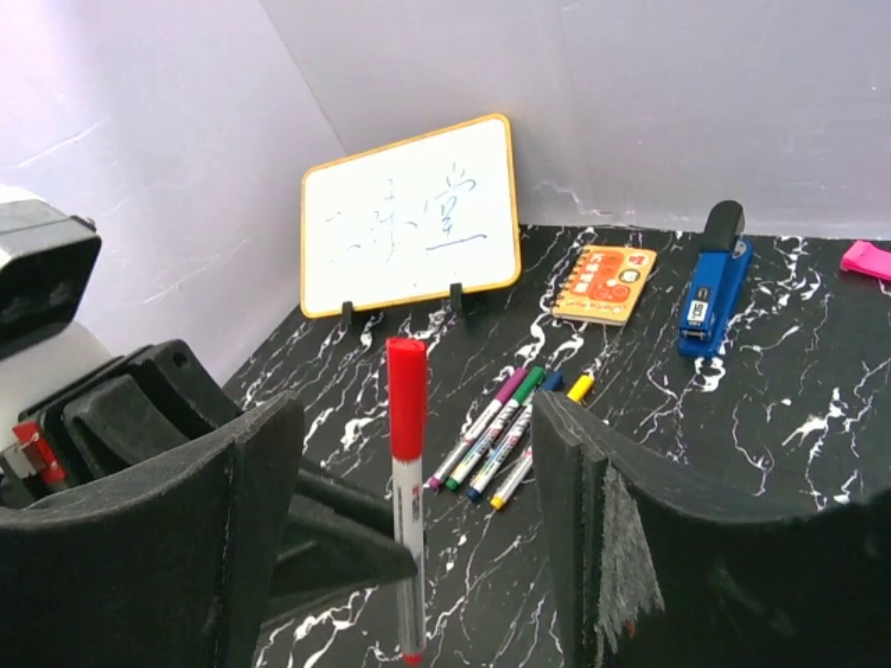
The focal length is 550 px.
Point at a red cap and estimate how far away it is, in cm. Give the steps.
Location: (407, 354)
Opposite edges: (390, 399), (426, 399)
Apparent size = 426 - 390 = 36 px
Real size ≈ 1.1 cm
Distance = focal length × real size / apparent size = 550 × 1.1 / 36 = 16.8 cm
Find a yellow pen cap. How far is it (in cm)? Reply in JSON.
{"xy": [586, 382], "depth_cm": 48.8}
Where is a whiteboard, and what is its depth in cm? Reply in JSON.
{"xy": [407, 219], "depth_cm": 67.1}
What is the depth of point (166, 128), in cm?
65.3
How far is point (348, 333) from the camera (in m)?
0.700
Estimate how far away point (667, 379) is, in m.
0.468
